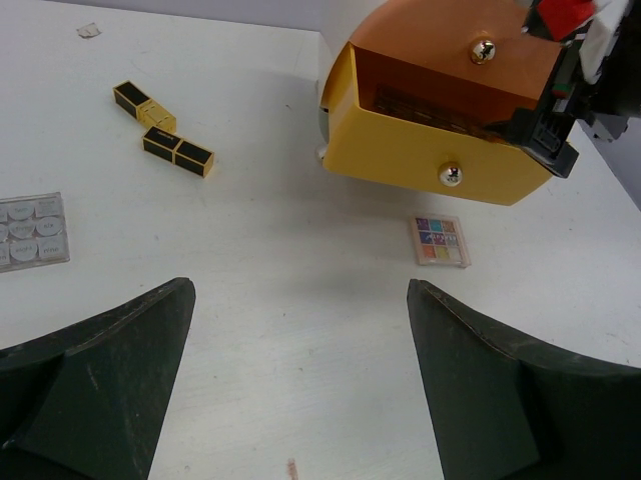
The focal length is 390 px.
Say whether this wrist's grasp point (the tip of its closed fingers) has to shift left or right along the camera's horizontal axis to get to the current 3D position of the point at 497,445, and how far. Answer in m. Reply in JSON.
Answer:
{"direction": "right", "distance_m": 0.042}

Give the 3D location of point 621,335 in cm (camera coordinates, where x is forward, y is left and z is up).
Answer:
(52.0, -41.3, -12.3)

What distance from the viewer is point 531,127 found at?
0.226m

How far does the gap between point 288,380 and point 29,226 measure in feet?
0.913

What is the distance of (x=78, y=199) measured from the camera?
386 millimetres

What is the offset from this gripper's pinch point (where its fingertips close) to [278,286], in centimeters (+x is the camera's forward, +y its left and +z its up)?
(25.9, 3.0, -2.7)

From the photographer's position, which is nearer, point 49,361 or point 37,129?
point 49,361

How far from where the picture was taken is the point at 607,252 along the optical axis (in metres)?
0.592

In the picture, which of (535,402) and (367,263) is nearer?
(535,402)

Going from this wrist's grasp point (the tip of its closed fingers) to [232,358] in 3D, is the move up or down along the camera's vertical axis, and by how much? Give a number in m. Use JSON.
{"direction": "down", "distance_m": 0.089}

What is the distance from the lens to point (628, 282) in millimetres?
574

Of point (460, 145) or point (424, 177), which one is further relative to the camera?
point (424, 177)

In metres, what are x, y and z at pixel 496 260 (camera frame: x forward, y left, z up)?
(0.515, -0.241, -0.022)

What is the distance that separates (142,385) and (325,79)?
0.347 m

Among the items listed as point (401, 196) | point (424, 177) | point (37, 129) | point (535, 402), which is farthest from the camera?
point (401, 196)

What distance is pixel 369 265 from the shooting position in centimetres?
45.3

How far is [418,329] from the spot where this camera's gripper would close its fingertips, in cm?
4.6

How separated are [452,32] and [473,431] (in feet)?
1.117

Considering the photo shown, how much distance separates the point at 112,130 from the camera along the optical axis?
434mm

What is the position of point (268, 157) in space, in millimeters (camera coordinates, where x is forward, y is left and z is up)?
(482, 54, 106)

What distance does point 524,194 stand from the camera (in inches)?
16.00

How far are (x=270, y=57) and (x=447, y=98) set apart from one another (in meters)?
0.268

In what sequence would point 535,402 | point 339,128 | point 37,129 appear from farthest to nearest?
point 37,129 > point 339,128 > point 535,402

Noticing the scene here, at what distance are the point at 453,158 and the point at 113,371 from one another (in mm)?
334

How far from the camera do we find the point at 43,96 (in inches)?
16.83

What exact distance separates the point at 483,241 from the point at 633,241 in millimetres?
305

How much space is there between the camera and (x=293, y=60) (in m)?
0.579
